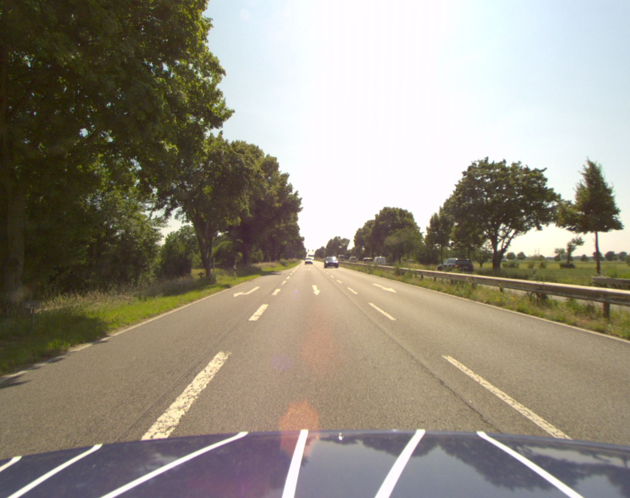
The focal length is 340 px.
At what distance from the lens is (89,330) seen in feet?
26.5

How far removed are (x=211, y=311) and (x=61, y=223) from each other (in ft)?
15.6

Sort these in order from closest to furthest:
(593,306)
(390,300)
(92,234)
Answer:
(593,306)
(92,234)
(390,300)

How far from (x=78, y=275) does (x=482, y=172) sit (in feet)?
115

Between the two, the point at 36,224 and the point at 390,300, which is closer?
the point at 36,224

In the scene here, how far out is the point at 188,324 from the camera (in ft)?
29.3

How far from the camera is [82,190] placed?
9195 mm

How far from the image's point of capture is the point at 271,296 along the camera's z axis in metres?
15.1

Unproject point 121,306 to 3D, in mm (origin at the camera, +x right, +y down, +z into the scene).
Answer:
(-6842, 2039, 11914)

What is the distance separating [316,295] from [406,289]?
178 inches

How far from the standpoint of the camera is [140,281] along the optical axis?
85.2 feet

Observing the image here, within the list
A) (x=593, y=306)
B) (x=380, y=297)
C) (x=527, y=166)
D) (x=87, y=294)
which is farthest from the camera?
(x=527, y=166)

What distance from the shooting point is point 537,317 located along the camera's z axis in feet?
27.6

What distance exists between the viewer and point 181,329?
27.6ft

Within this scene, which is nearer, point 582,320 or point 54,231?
point 582,320

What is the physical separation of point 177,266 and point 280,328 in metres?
31.0

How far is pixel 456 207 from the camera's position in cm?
3480

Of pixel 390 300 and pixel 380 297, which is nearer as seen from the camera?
pixel 390 300

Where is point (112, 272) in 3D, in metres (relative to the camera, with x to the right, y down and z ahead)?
(-14.28, 1.66, 23.71)

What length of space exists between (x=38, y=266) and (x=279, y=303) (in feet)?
24.0

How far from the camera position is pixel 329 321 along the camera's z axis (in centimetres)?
878

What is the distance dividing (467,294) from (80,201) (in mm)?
12532

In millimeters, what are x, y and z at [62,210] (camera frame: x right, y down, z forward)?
(-6865, -1048, 9166)
